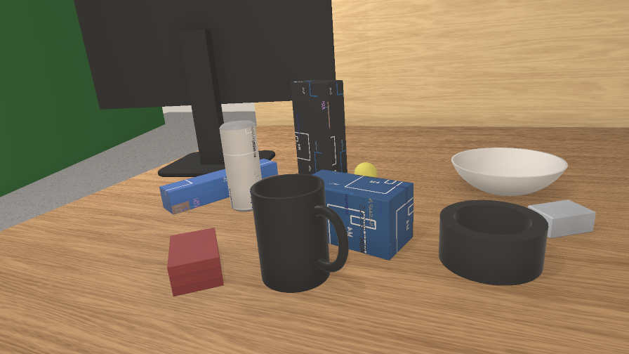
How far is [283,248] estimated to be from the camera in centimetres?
38.8

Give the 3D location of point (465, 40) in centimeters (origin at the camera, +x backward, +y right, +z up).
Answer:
(-100.6, 38.3, 34.5)

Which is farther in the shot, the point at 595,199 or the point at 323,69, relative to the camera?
the point at 323,69

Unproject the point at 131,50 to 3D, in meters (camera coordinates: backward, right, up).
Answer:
(-0.835, -0.384, 0.266)

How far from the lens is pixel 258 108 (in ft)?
4.249

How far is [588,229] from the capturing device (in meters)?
0.474

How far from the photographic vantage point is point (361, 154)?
87.7 centimetres

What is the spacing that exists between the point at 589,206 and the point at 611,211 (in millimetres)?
25

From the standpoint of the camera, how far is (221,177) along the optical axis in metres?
0.666

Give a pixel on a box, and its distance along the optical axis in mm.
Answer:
(370, 211), 443 mm

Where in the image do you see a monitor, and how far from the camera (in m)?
[204, 59], 0.780 m

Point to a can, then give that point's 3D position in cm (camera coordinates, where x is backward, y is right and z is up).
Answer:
(241,161), at (-58.6, -10.8, 2.2)

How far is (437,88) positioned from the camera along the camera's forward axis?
106.8 centimetres

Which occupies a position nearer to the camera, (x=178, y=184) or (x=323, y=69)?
(x=178, y=184)

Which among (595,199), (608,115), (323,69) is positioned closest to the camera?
(595,199)

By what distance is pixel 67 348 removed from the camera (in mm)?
349

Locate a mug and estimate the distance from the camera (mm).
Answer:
(295, 232), 383 mm

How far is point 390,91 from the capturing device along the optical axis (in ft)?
3.667

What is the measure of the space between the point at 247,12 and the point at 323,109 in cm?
26.5

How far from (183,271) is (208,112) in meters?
0.474

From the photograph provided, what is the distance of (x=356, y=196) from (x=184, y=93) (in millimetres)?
545
